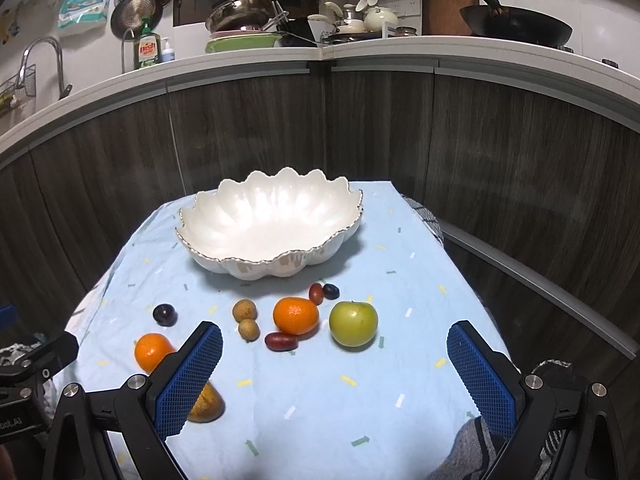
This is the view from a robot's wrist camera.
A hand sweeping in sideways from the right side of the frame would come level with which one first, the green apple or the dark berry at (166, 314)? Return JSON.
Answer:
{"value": "the green apple"}
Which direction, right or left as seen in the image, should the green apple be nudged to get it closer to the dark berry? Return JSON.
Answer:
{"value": "left"}
